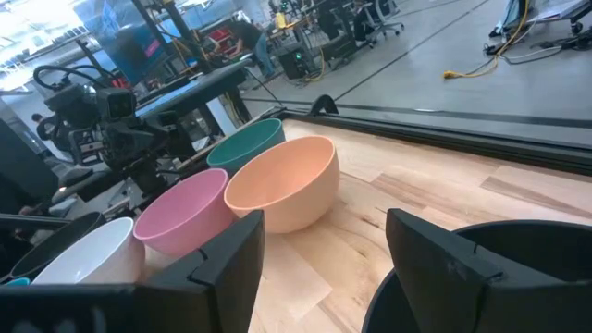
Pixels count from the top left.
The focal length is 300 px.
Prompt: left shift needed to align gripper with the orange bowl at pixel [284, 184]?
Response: Yes

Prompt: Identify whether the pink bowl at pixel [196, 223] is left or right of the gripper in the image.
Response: left

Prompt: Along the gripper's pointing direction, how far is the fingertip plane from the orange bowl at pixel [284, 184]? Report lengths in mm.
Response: 307

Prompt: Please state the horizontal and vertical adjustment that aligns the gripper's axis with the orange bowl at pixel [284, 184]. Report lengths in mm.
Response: 30 left, 121 down

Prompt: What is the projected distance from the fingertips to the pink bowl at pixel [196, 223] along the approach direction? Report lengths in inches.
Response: 9.0

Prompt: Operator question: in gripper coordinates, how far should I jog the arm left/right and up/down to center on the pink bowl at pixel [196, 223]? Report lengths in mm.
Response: 136 left, 139 down

